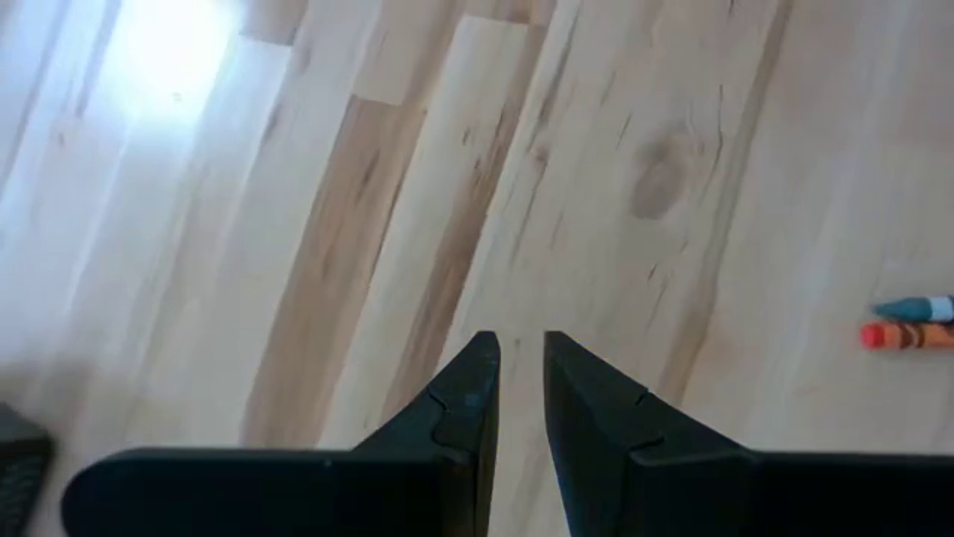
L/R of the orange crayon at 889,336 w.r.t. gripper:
right
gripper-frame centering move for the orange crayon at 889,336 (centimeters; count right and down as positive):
(12.9, 2.0)
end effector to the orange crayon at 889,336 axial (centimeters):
4.9
